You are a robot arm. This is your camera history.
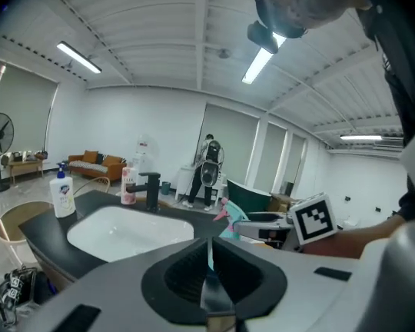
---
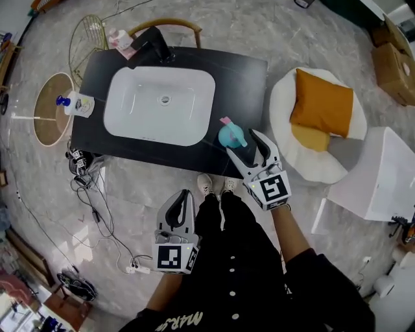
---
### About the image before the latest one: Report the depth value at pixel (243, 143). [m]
3.07 metres

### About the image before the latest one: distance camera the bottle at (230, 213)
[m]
0.25 metres

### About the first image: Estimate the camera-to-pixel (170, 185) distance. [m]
2.65 metres

